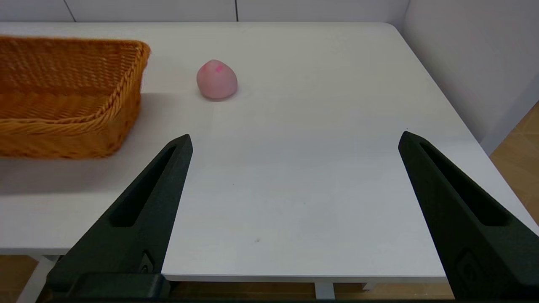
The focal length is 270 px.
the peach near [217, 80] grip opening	0.062 m
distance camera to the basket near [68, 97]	0.430 m
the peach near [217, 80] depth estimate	0.414 m
